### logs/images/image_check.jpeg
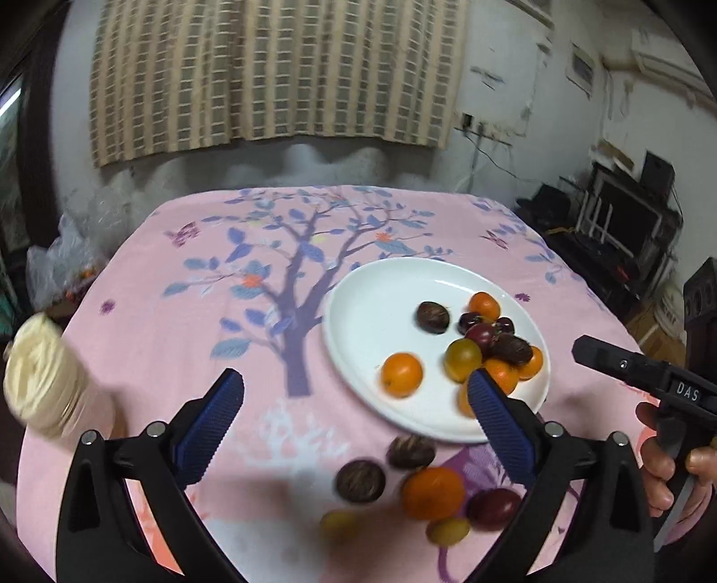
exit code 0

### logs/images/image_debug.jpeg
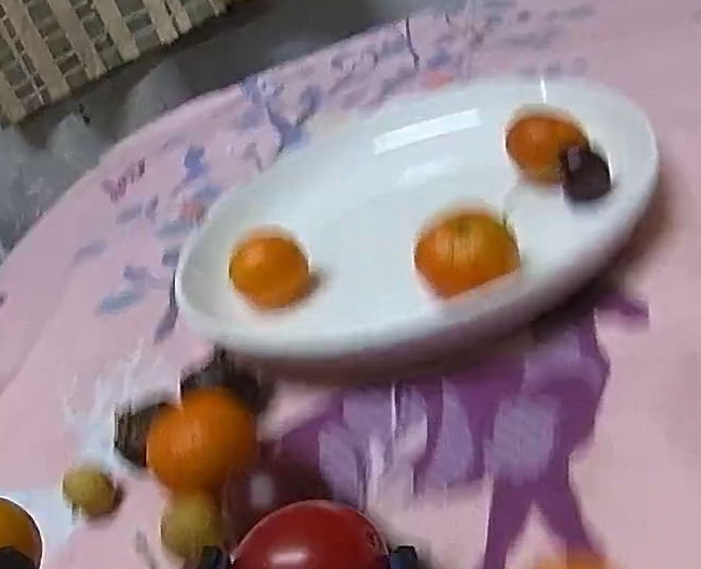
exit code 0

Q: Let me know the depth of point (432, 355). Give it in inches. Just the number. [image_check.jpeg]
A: 10.9
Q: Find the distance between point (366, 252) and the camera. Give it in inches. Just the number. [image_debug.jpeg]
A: 13.7
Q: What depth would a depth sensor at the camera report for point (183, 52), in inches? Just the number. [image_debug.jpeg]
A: 49.5
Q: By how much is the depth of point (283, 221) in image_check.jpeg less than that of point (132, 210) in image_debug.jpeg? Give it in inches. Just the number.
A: 4.9
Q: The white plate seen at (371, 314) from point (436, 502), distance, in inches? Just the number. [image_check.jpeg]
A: 8.3
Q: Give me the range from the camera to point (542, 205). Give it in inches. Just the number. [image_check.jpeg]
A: 40.2
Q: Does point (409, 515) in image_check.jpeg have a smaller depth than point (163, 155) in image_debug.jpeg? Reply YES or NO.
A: YES
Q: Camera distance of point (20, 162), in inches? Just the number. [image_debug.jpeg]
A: 58.6
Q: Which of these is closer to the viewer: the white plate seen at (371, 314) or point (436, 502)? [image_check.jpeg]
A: point (436, 502)
